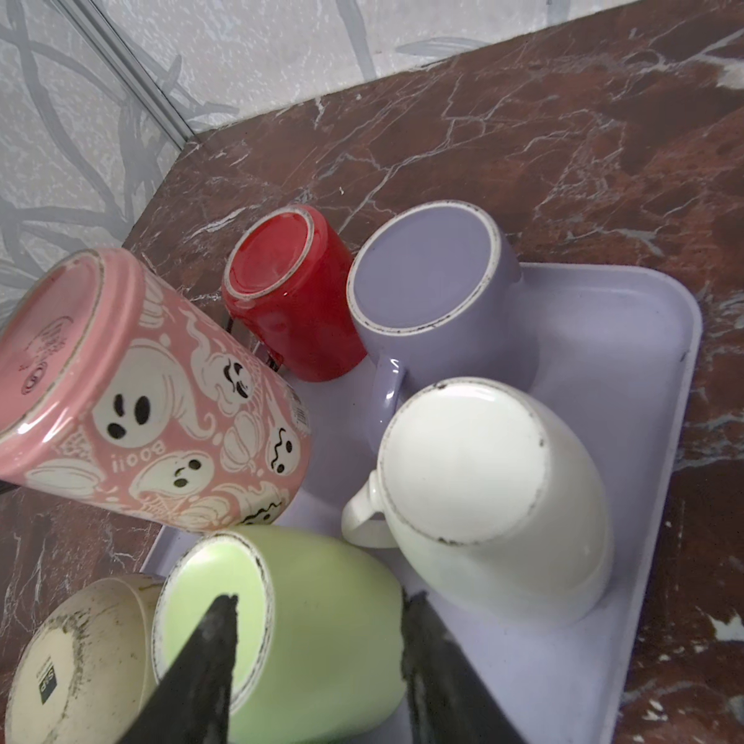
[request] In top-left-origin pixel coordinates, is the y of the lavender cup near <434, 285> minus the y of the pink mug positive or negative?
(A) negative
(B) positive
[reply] A
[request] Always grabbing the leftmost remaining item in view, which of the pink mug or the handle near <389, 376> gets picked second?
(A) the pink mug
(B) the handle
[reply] B
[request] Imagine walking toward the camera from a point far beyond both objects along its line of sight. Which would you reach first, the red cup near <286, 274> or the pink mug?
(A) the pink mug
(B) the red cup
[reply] B
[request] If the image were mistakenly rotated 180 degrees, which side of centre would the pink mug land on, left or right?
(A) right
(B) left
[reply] A
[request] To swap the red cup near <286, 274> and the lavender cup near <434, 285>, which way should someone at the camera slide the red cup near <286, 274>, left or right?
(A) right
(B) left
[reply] A
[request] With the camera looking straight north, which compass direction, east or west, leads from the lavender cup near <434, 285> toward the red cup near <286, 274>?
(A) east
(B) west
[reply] B
